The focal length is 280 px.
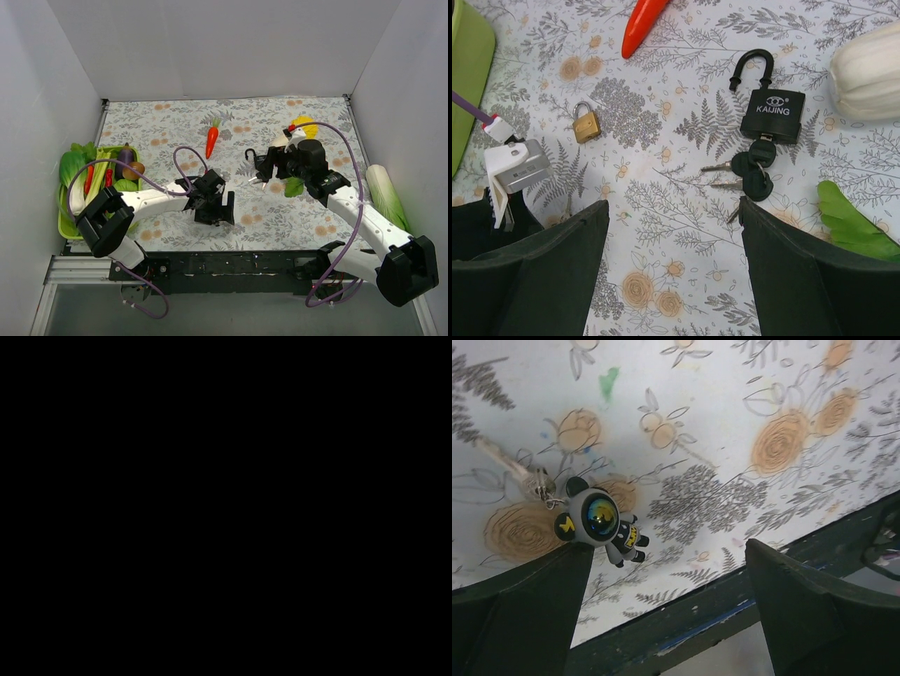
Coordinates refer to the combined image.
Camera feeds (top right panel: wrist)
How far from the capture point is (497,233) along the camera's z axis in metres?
0.233

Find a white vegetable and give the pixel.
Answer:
(872, 70)

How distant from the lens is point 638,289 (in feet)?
1.048

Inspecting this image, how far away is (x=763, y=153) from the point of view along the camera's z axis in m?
0.273

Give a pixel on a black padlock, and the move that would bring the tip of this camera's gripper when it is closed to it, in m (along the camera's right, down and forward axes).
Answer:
(772, 112), offset (0.095, -0.077, 0.119)

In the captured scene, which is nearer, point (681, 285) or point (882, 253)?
point (882, 253)

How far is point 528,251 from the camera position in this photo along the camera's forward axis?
0.257ft

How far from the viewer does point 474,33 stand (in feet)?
1.434

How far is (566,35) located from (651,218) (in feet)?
1.047

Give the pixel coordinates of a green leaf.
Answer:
(858,227)

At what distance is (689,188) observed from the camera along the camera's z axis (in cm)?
31.6

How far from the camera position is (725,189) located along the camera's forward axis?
0.987 ft

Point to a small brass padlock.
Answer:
[585, 125]

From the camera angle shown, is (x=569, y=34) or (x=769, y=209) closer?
(x=769, y=209)

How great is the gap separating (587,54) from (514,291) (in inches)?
16.02

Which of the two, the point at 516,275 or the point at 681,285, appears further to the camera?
the point at 681,285

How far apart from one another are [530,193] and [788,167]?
353mm

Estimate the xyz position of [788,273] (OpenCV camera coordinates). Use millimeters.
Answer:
(35, 32, 85)

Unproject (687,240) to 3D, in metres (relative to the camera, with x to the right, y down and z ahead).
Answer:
(0.013, 0.077, 0.307)

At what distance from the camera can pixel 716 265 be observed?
292mm

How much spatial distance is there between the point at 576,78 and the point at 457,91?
0.646 ft
